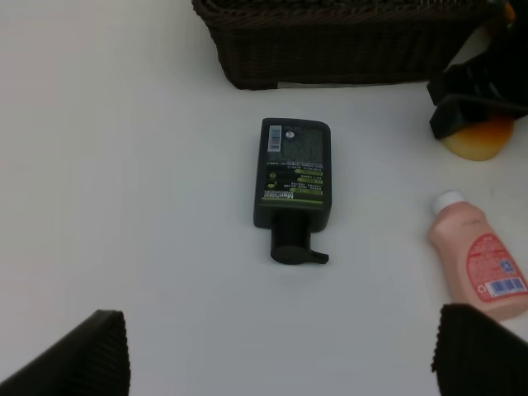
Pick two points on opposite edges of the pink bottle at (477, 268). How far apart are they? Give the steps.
Actual span ~ 11.3 cm
Endpoints: (436, 200), (507, 318)
Span in pixels = sqrt((507 - 436)**2 + (318 - 200)**2) = 138 px
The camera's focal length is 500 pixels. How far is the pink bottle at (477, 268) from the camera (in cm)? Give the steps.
Distance from the camera = focal length * actual span / span in pixels = 500 * 11.3 / 138 = 40.9 cm
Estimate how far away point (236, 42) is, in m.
0.465
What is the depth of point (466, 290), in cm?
37.6
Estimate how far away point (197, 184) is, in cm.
45.3
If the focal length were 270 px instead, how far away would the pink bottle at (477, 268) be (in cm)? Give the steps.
Distance from the camera = focal length * actual span / span in pixels = 270 * 11.3 / 138 = 22.1 cm
